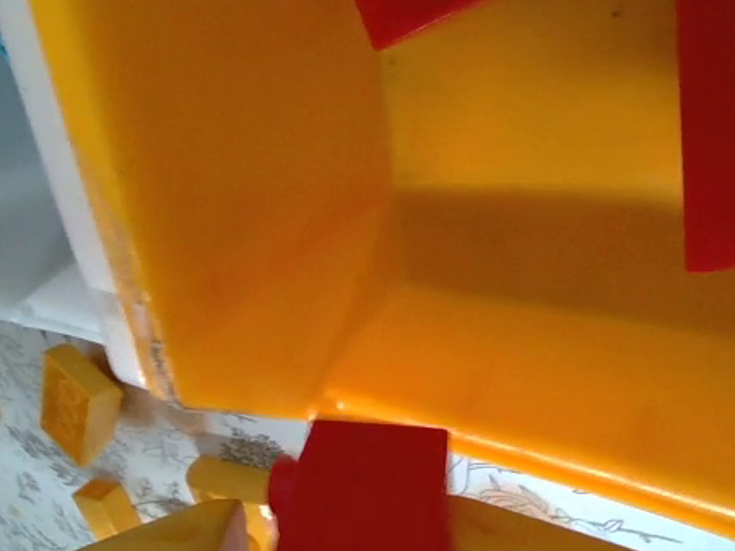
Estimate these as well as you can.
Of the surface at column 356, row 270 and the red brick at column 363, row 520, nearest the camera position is the red brick at column 363, row 520.
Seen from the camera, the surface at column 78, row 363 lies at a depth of 0.271 m.
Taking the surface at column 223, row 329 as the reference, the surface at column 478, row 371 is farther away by 0.022 m.
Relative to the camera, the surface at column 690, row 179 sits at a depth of 0.095 m.
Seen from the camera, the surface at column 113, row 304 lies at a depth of 0.107 m.
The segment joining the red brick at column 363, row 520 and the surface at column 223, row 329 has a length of 0.045 m.
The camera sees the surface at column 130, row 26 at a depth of 0.089 m.
